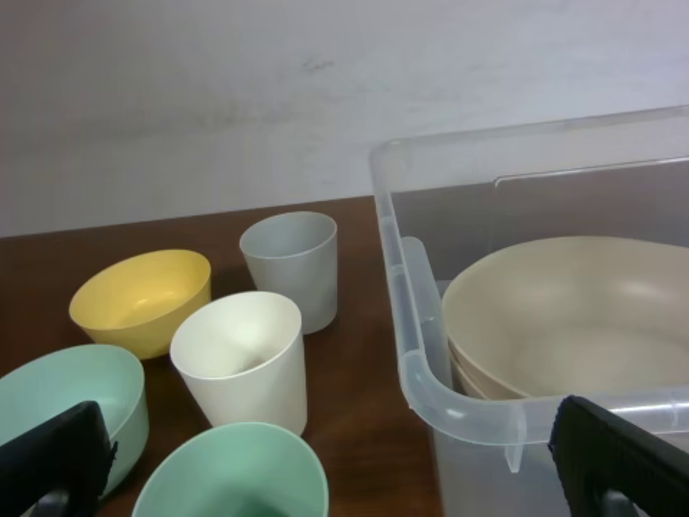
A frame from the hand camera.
Measured from the gripper's fingertips, the farther of the cream-white cup at pixel <237, 342> and the green cup at pixel <243, 473> is the cream-white cup.
From the camera's view, relative to the green cup at pixel <243, 473>, the yellow bowl at pixel <131, 306> is on the left.
Compared with the green cup at pixel <243, 473>, the yellow bowl at pixel <131, 306> is, in distance from the camera, farther.
Sliding the yellow bowl at pixel <131, 306> over to the green cup at pixel <243, 473> would move it in the image in this vertical direction: down.
